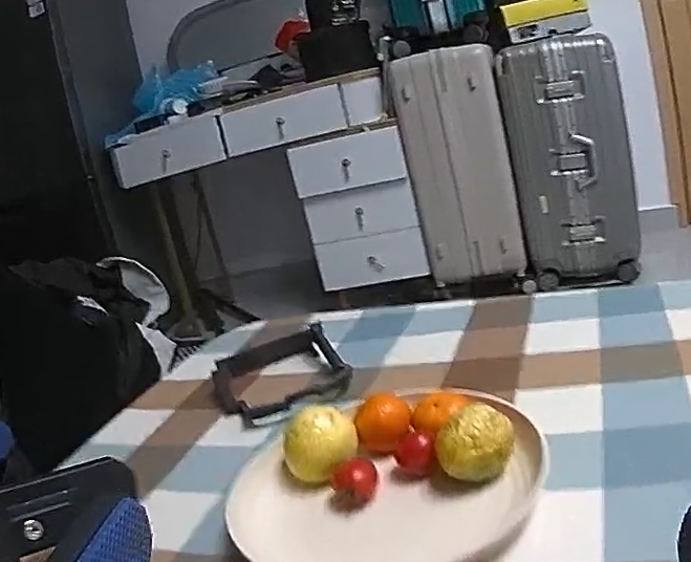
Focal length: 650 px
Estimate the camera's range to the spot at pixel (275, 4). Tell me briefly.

The distance between the lens and the spot at pixel (275, 4) is 221.0 cm.

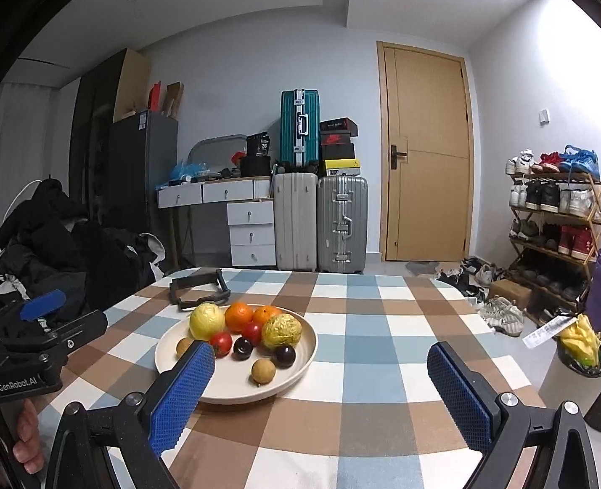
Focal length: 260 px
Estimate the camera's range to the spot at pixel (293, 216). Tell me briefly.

The distance between the lens and the spot at pixel (293, 216) is 178.3 cm.

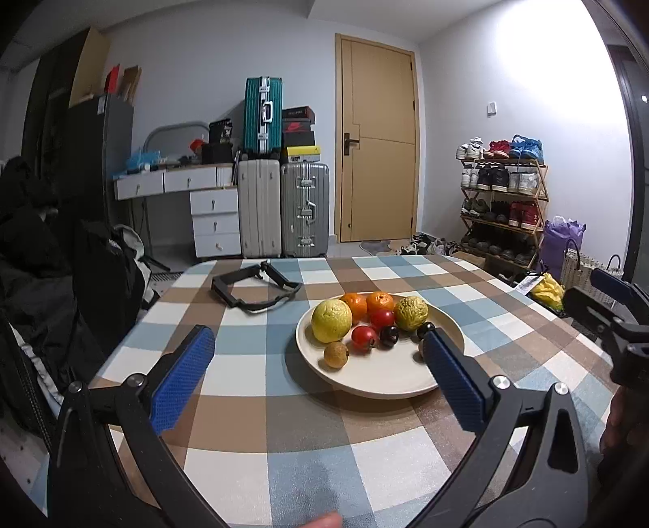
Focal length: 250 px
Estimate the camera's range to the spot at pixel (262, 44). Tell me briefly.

The distance between the lens and the spot at pixel (262, 44) is 166.3 cm.

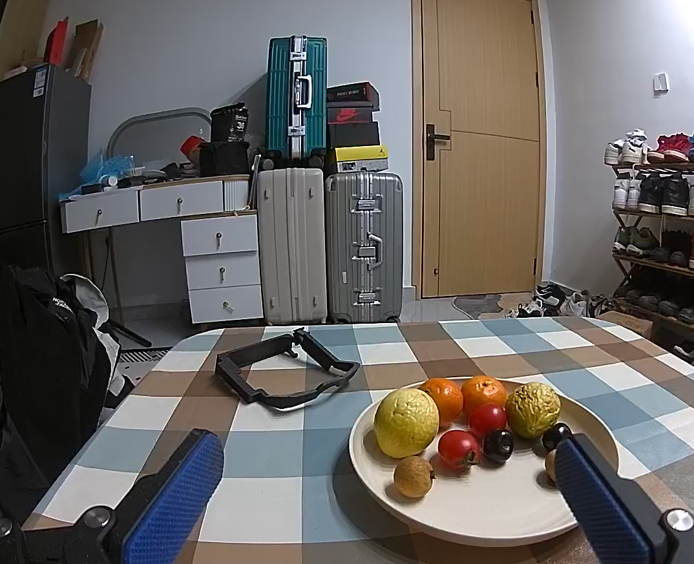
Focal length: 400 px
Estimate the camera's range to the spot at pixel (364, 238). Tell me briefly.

The distance between the lens and the spot at pixel (364, 238) is 174.0 cm.

